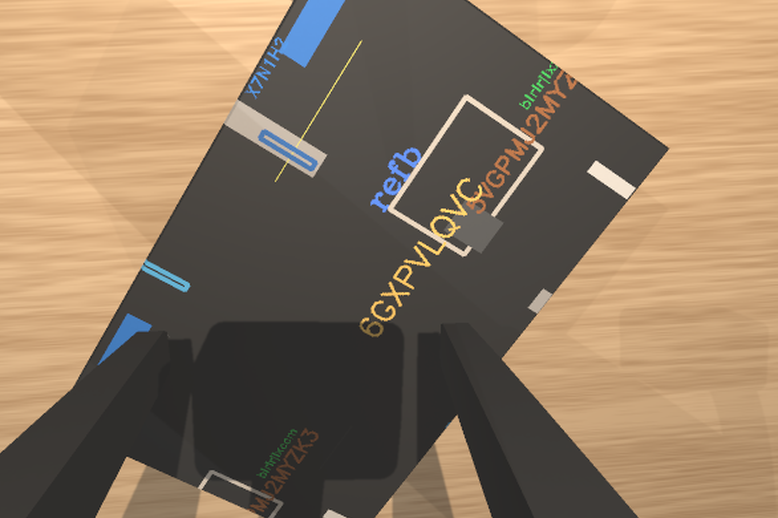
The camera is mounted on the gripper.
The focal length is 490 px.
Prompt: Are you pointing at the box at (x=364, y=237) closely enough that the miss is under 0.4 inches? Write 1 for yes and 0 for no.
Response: 0

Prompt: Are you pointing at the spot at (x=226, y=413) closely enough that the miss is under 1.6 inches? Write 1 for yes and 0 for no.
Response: 0

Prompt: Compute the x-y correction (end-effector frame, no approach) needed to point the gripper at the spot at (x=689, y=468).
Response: 8.8 inches right, then 6.7 inches down

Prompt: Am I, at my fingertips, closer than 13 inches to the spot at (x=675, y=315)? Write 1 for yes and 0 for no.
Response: 1

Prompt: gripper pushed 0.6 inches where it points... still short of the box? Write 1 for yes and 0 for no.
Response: 1

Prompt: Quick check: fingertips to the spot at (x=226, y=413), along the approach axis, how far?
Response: ~1.4 inches

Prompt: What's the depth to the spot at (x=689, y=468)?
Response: ~11.8 inches

